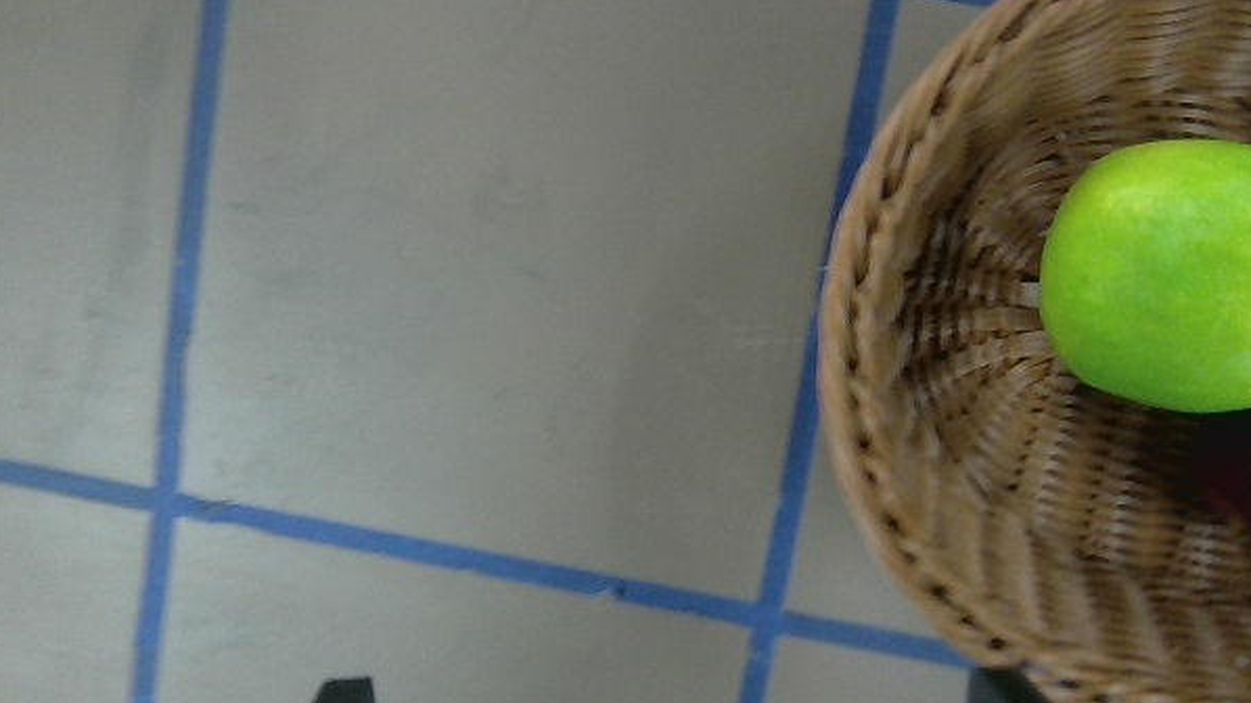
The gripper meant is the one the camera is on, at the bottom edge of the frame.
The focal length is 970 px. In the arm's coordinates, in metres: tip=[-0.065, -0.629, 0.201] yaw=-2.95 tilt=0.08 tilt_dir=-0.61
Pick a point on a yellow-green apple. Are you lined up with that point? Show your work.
Yellow-green apple: at (1159, 273)
Going straight down, the gripper lands at: (660, 471)
Offset right in the image ≈ 0.144 m
Offset up in the image ≈ 0.070 m
Image right, in the arm's axes = (cos(yaw), sin(yaw)) = (cos(-2.95), sin(-2.95)) = (-0.982, -0.190)
Image up, in the arm's axes = (-sin(yaw), cos(yaw)) = (0.190, -0.982)
Move = offset right · image right + offset up · image up = 0.144 · (-0.982, -0.190) + 0.070 · (0.190, -0.982) = (-0.128, -0.096) m
Goal = tip + move = (-0.065, -0.629) + (-0.128, -0.096) = (-0.193, -0.725) m
Distance to move = √((-0.128)² + (-0.096)²) = 0.160 m
Lined up (within 0.02 m)? 0.160 ≥ 0.02, so no
